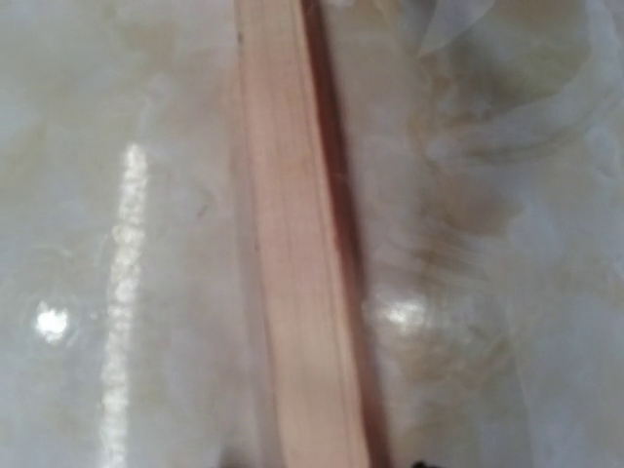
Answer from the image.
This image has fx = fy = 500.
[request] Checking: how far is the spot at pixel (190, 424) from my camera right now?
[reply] 10.4 cm.
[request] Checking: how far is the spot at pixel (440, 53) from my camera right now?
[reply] 12.6 cm.
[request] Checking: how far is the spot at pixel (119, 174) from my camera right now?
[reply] 11.6 cm.
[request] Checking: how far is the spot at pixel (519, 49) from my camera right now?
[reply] 12.8 cm.
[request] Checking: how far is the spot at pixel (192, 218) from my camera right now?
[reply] 11.4 cm.
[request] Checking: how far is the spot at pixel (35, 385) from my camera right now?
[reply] 10.4 cm.
